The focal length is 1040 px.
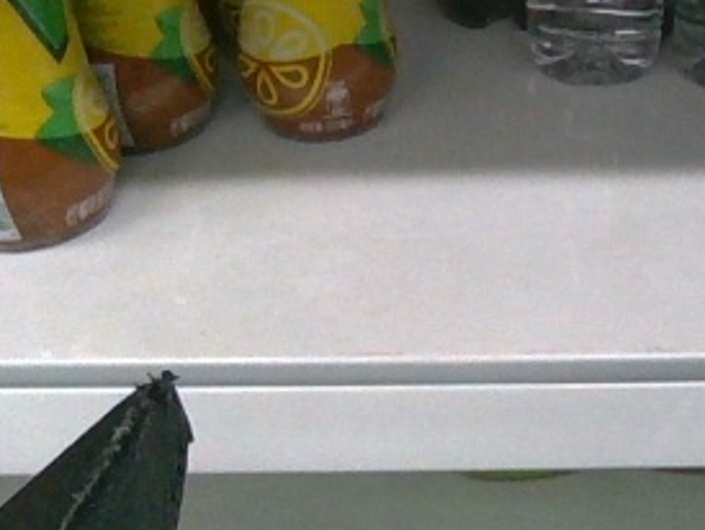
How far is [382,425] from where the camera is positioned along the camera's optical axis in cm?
33.1

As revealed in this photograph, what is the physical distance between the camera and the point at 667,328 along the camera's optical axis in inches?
12.91

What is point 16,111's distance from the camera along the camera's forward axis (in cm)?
36.4

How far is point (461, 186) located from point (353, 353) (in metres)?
0.108

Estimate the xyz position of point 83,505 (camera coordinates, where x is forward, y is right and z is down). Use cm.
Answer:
(8.4, -2.0, 1.8)

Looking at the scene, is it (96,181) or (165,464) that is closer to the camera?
(165,464)

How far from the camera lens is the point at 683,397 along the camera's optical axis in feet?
1.029

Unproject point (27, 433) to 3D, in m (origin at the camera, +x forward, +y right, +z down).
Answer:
(0.346, -0.100, 0.052)

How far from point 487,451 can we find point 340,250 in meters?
0.094

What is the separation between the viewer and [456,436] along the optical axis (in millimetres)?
329

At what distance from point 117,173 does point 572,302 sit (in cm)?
18.1

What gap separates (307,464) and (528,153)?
16.8cm

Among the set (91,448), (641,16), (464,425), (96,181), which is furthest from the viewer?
(641,16)

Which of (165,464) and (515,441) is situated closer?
(165,464)

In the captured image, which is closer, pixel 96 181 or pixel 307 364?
pixel 307 364

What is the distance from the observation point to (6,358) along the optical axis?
0.346m

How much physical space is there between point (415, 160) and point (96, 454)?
34.8 centimetres

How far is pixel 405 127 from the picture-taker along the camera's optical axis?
0.455 metres

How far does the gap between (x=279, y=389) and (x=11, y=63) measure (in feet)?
0.461

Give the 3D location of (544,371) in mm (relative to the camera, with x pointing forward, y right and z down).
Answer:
(324, 61, 34)

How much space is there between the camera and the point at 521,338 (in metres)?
0.331

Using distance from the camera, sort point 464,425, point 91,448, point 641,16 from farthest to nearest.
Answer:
point 641,16, point 464,425, point 91,448

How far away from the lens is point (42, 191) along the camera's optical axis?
37.9cm
